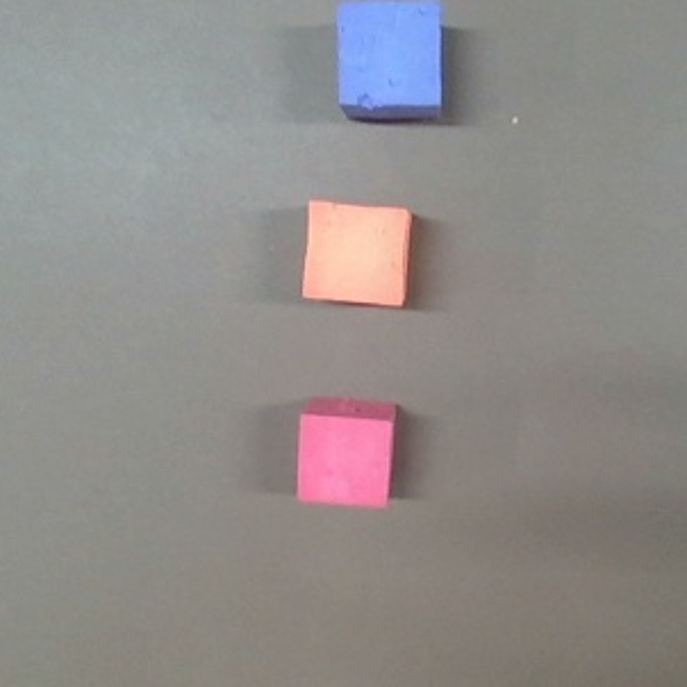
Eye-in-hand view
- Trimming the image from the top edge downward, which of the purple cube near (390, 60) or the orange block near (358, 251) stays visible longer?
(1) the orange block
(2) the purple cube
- (1)
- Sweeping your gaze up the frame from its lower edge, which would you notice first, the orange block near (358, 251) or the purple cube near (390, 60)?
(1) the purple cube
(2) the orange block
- (2)
